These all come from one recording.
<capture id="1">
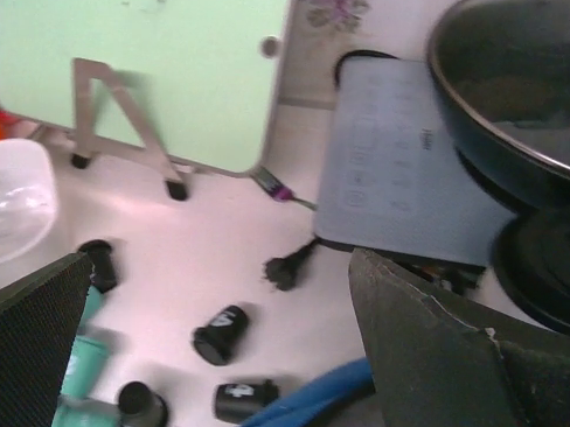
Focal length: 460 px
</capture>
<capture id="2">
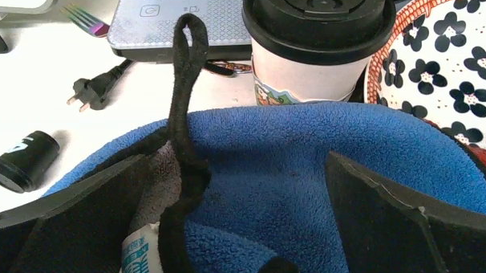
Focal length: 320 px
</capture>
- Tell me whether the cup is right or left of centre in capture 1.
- left
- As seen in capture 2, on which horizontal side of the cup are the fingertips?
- left
